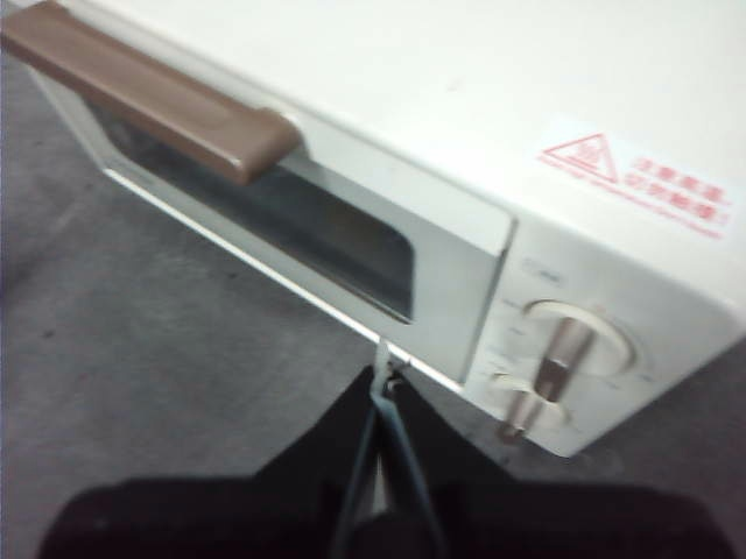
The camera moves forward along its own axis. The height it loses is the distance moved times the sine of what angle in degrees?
61
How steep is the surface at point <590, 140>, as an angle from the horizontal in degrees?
1
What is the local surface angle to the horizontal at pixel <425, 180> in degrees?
88
